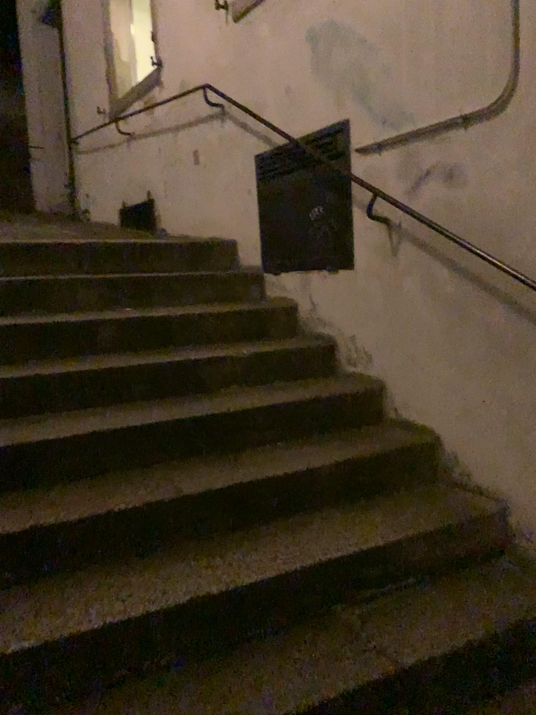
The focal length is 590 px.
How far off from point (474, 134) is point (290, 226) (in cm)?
114

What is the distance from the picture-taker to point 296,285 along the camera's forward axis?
2986mm

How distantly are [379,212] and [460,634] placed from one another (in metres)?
1.56

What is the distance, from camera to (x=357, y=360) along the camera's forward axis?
8.72 feet

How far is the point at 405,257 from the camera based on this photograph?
2.33m

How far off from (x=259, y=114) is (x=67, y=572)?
2.41 m

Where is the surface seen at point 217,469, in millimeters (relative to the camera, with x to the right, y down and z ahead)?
(-169, 411, 2043)

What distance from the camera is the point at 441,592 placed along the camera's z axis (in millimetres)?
1809

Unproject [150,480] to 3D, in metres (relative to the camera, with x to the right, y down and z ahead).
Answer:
(-0.38, 0.43, 1.95)

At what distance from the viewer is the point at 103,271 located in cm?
306

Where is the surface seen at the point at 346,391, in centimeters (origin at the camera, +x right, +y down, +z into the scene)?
(34, 17, 251)

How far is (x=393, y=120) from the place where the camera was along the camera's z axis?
2.30m

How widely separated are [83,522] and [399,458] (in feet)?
3.84

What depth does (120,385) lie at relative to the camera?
2.36m

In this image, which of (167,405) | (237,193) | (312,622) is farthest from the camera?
(237,193)

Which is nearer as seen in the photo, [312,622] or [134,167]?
[312,622]

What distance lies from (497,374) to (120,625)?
140 centimetres

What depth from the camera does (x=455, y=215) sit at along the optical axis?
2094 millimetres

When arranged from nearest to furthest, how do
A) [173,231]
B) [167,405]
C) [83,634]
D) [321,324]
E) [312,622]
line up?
[83,634] < [312,622] < [167,405] < [321,324] < [173,231]

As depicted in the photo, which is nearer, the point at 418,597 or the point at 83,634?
the point at 83,634

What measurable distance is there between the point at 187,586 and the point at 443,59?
1898mm

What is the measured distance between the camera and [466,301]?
209 cm

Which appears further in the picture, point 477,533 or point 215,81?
point 215,81
